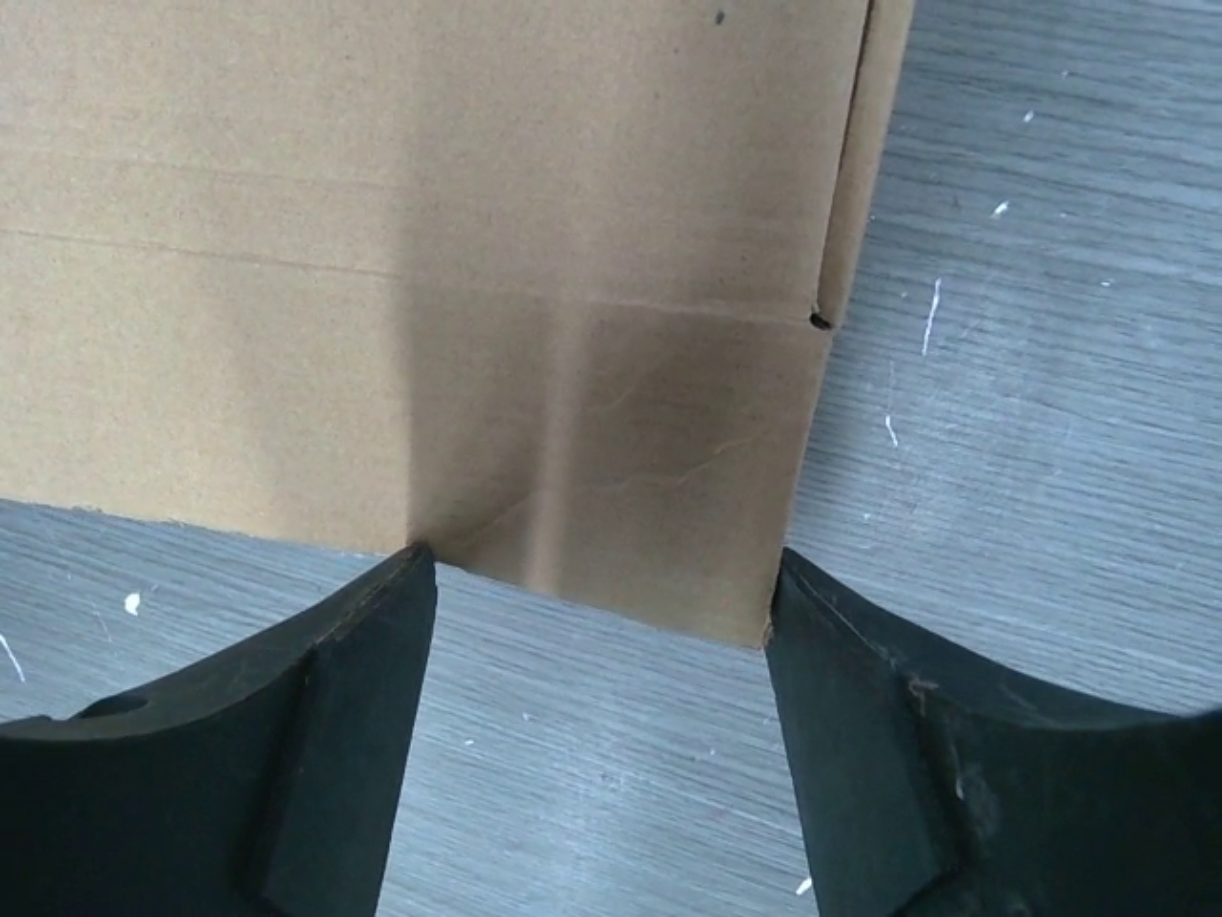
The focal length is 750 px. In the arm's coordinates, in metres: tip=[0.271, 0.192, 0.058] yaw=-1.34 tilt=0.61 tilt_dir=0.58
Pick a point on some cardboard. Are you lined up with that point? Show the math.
Cardboard: at (375, 276)
Going straight down, the gripper lands at: (589, 557)
Offset right in the image ≈ -0.031 m
Offset up in the image ≈ 0.055 m
Image right, in the arm's axes = (cos(yaw), sin(yaw)) = (cos(-1.34), sin(-1.34)) = (0.229, -0.973)
Image up, in the arm's axes = (-sin(yaw), cos(yaw)) = (0.973, 0.229)
Move = offset right × image right + offset up × image up = -0.031 × (0.229, -0.973) + 0.055 × (0.973, 0.229) = (0.046, 0.043) m
Goal = tip + move = (0.271, 0.192) + (0.046, 0.043) = (0.317, 0.235) m
Distance to move = √(0.046² + 0.043²) = 0.063 m
Lined up (within 0.02 m)? 0.063 ≥ 0.02, so no
